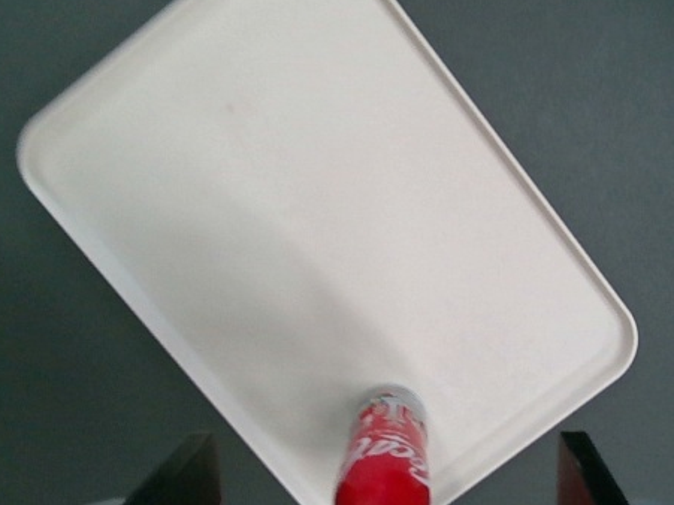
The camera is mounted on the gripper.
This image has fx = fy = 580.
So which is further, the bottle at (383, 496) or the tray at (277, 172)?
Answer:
The tray.
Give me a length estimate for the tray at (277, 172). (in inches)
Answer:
Around 14.6 inches.
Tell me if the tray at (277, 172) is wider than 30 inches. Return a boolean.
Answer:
False
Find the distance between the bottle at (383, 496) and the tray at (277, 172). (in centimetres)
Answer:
Around 21.1 centimetres.
